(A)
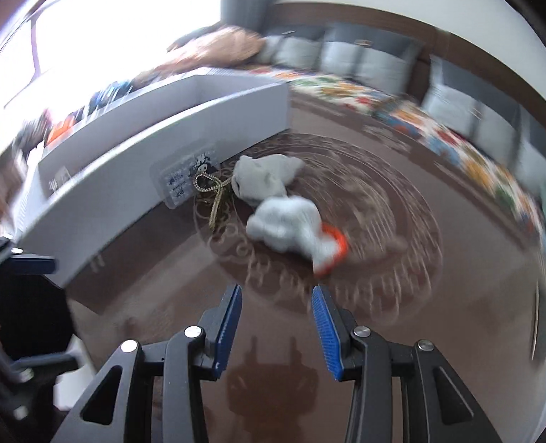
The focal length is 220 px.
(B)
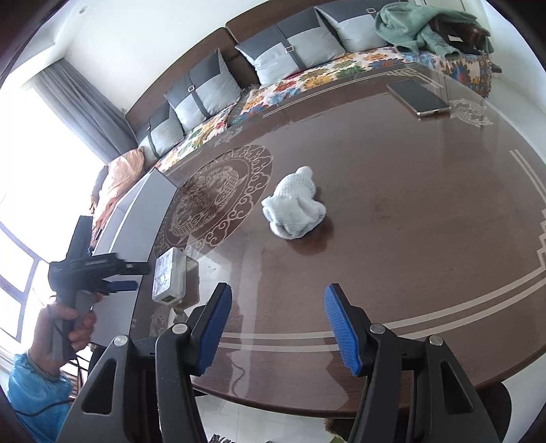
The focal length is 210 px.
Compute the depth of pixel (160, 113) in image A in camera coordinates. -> 46.8cm
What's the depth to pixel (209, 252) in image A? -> 23.3cm
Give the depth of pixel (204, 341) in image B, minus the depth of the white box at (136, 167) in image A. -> -15.2cm
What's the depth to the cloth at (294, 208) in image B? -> 22.9cm
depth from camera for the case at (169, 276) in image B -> 29.6cm
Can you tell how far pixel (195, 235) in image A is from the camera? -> 24.7cm
